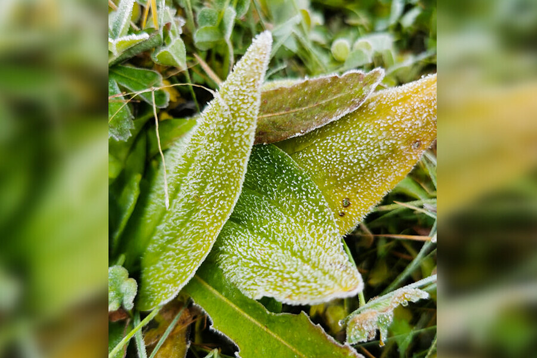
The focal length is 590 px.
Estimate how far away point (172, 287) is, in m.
0.176
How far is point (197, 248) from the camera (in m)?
0.174
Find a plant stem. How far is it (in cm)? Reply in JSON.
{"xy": [388, 295], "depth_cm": 18.1}
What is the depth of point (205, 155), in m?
0.172
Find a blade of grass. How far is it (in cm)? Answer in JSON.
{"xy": [412, 264], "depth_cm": 18.6}
